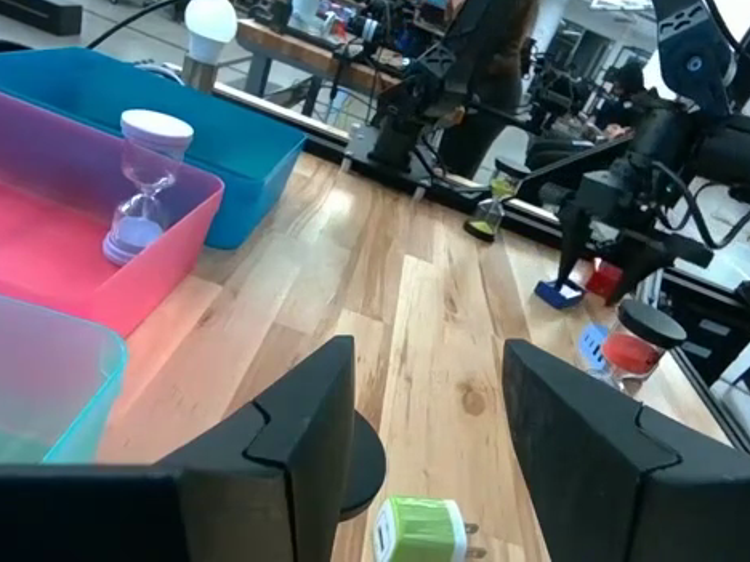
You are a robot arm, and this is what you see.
If someone looked at this image through the back of the sheet, on which side of the purple hourglass would they see the green charger, right or left?
A. right
B. left
Answer: B. left
Would a block dropped immediately to the image-right of the purple hourglass crowd the space between the purple hourglass and the green charger?
A. yes
B. no
Answer: A. yes
Suppose the picture is drawn on a screen starting at its bottom row. Which shows up first, the green charger or the purple hourglass?
A. the purple hourglass
B. the green charger
Answer: B. the green charger
